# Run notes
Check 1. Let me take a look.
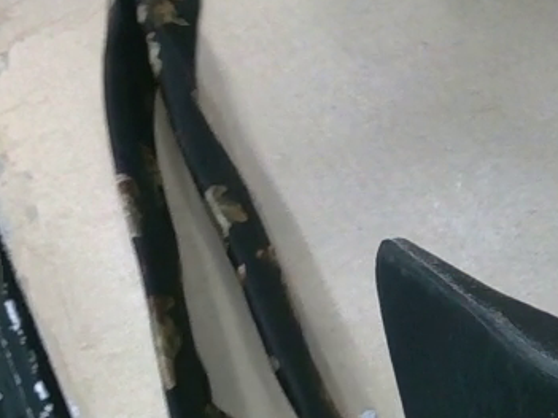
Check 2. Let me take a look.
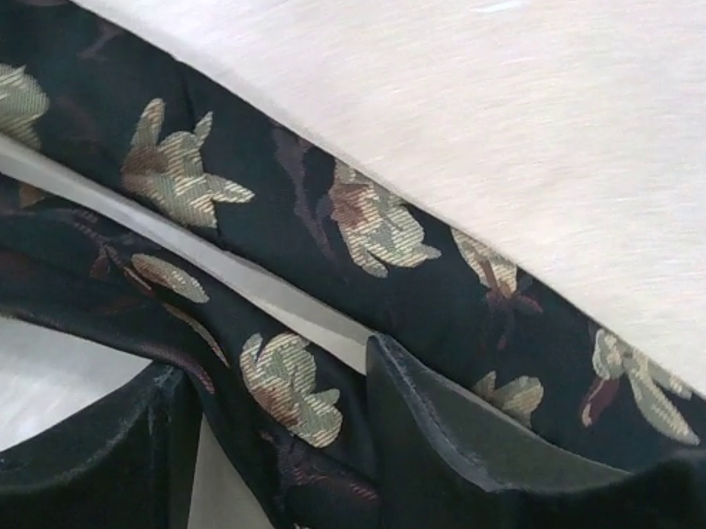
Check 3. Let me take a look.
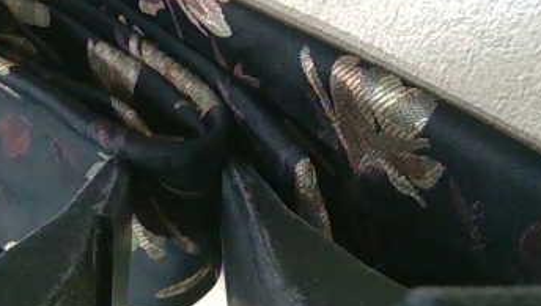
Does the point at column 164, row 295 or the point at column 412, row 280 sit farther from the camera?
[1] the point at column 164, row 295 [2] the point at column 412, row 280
[1] the point at column 164, row 295

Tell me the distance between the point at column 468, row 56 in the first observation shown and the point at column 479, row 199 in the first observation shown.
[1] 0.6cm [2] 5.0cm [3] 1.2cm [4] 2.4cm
[2] 5.0cm

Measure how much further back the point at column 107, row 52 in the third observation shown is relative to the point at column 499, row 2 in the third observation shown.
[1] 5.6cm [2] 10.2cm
[1] 5.6cm

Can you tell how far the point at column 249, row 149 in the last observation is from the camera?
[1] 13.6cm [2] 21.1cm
[1] 13.6cm

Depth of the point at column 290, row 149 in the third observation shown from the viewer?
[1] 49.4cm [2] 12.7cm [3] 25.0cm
[2] 12.7cm

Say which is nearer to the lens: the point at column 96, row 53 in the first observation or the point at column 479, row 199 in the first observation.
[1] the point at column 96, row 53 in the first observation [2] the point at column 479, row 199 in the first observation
[2] the point at column 479, row 199 in the first observation

